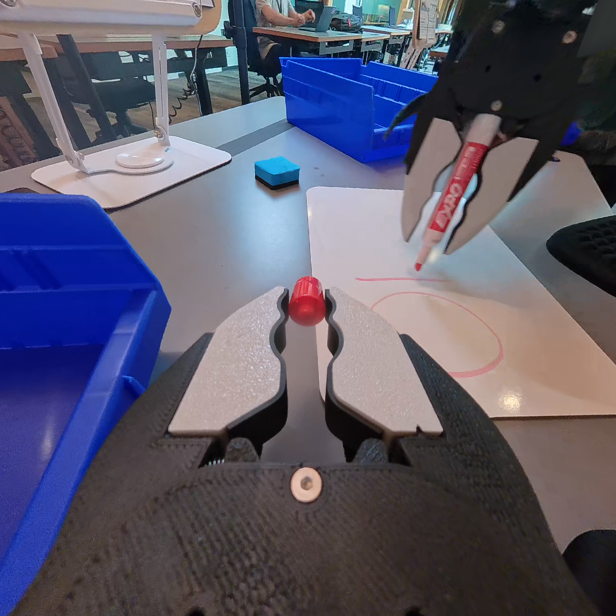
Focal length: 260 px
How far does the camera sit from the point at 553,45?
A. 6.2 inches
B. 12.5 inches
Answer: A. 6.2 inches
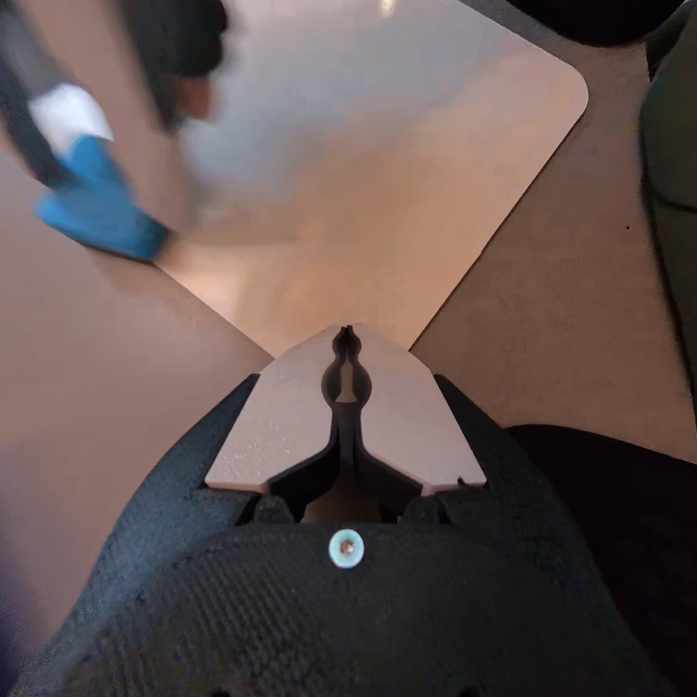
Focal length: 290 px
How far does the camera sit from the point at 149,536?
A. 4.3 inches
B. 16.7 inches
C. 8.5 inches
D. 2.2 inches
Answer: D. 2.2 inches
